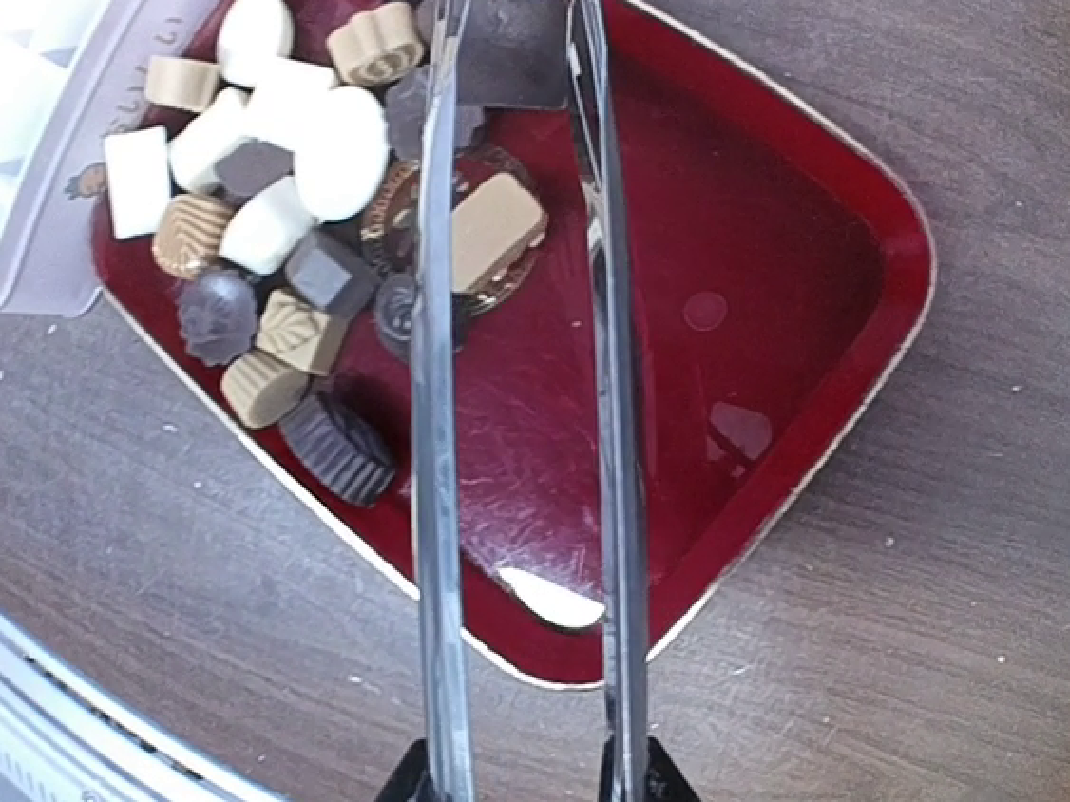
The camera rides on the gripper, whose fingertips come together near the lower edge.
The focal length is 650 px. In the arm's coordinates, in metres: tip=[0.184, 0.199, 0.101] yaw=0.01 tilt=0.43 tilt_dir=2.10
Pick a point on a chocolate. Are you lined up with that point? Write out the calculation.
Chocolate: at (337, 445)
Where the gripper would land: (537, 766)
Error right in the picture ≈ -0.069 m
Error up in the picture ≈ 0.046 m
Picture right, in the arm's axes = (cos(yaw), sin(yaw)) = (cos(0.01), sin(0.01)) = (1.000, 0.010)
Picture up, in the arm's axes = (-sin(yaw), cos(yaw)) = (-0.010, 1.000)
Move = error right × picture right + error up × picture up = -0.069 × (1.000, 0.010) + 0.046 × (-0.010, 1.000) = (-0.069, 0.045) m
New position = tip + move = (0.184, 0.199) + (-0.069, 0.045) = (0.115, 0.244) m
Distance to move = √((-0.069)² + 0.045²) = 0.082 m
Lined up (within 0.02 m)? 0.082 ≥ 0.02, so no
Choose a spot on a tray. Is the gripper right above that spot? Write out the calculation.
Tray: at (785, 253)
Where the gripper would land: (537, 766)
Error right in the picture ≈ 0.052 m
Error up in the picture ≈ 0.096 m
Picture right, in the arm's axes = (cos(yaw), sin(yaw)) = (cos(0.01), sin(0.01)) = (1.000, 0.010)
Picture up, in the arm's axes = (-sin(yaw), cos(yaw)) = (-0.010, 1.000)
Move = error right × picture right + error up × picture up = 0.052 × (1.000, 0.010) + 0.096 × (-0.010, 1.000) = (0.051, 0.097) m
New position = tip + move = (0.184, 0.199) + (0.051, 0.097) = (0.235, 0.296) m
Distance to move = √(0.051² + 0.097²) = 0.110 m
Lined up (within 0.02 m)? 0.110 ≥ 0.02, so no
